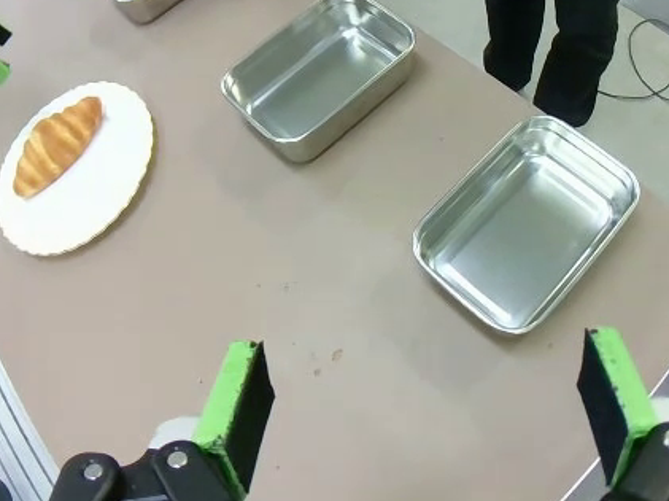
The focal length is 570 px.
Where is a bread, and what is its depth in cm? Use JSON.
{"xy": [61, 139], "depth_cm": 58.1}
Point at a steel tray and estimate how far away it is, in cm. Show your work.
Location: (304, 88)
Endpoints: (256, 128), (390, 13)
Span in pixels = √((390 − 256)² + (128 − 13)²) = 177 px
True span ≈ 19.0 cm
Distance from the camera = focal length × true span / span in pixels = 570 × 19.0 / 177 = 61.2 cm
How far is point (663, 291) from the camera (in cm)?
48.4
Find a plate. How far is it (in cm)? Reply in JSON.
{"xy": [73, 210], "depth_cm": 56.9}
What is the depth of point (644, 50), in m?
1.729
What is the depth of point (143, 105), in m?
0.614
